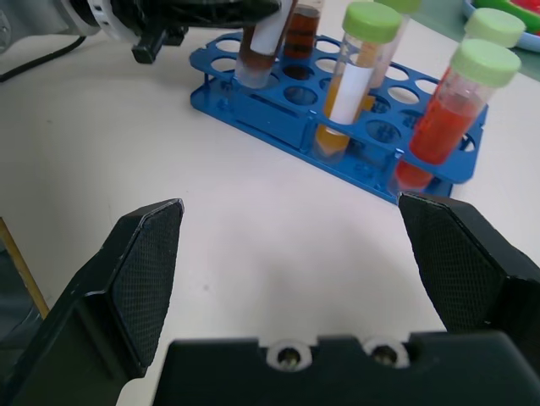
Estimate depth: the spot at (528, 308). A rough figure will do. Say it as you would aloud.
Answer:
Sixty millimetres.
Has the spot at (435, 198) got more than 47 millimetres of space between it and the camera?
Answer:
Yes.
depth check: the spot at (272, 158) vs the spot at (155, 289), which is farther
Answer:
The spot at (272, 158).
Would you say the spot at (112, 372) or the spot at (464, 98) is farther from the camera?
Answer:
The spot at (464, 98).
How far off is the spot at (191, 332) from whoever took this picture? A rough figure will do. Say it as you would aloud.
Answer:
One hundred seventy-nine millimetres.
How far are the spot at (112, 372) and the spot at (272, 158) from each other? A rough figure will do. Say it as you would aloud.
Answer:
Two hundred twenty-four millimetres.
